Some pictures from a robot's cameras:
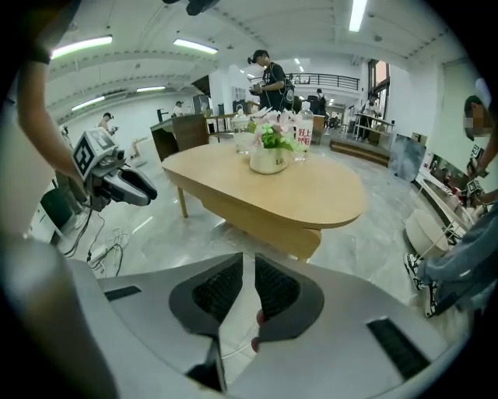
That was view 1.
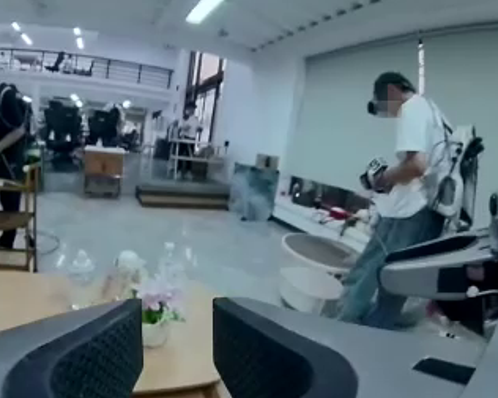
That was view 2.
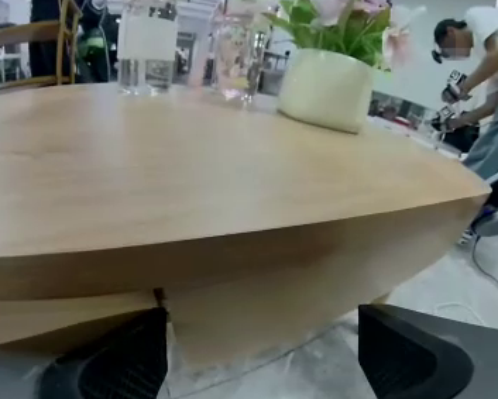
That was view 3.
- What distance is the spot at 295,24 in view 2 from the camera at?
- 293.6 cm.
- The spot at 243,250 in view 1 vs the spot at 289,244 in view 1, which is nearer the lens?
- The spot at 289,244 in view 1.
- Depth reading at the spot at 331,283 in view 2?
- 174.7 cm.
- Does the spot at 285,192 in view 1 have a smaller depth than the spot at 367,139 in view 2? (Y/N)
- Y.
